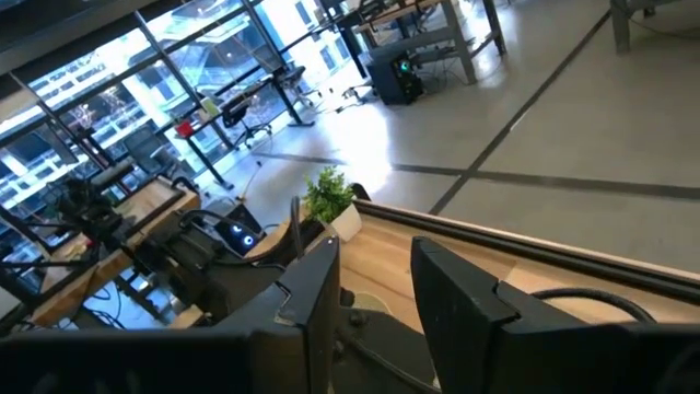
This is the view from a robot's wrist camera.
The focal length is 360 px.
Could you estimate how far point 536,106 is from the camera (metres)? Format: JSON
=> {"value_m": 2.48}
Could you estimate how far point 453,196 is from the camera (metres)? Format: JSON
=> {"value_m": 2.14}
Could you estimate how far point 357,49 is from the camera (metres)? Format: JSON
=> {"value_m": 4.41}
